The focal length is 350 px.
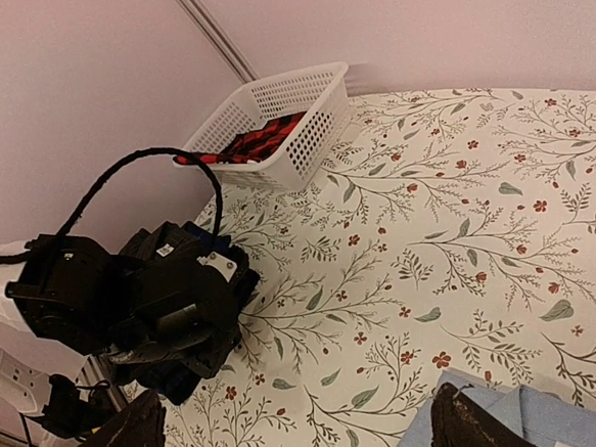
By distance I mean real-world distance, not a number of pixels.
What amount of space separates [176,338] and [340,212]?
0.30m

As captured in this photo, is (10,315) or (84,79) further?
(84,79)

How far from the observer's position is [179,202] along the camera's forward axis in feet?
2.44

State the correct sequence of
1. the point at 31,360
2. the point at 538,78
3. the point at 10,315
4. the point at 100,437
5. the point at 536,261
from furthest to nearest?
1. the point at 31,360
2. the point at 538,78
3. the point at 536,261
4. the point at 10,315
5. the point at 100,437

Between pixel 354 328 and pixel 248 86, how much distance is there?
60.8 centimetres

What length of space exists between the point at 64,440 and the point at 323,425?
571 millimetres

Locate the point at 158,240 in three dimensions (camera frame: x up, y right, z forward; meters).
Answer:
(-0.028, -0.228, 0.541)

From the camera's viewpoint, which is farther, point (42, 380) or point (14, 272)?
point (42, 380)

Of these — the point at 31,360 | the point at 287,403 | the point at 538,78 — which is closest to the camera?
the point at 287,403

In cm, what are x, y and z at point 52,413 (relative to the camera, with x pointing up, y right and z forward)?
(-26.6, -34.5, 35.4)

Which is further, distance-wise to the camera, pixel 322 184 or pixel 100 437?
pixel 322 184

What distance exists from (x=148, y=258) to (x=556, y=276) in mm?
547

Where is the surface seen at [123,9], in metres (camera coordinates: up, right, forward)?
(0.446, -0.360, 0.568)

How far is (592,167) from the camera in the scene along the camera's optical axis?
0.994 ft

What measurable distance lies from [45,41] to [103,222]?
1.255 ft

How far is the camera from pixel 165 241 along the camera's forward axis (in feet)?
1.77

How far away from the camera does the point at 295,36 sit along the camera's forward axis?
2.081ft

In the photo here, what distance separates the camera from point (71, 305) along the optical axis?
200 mm

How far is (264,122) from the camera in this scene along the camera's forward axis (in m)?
0.80

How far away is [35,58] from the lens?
46.7 cm

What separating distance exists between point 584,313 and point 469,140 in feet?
0.93

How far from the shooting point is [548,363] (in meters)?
0.23

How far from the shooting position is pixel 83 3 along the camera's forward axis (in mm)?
504
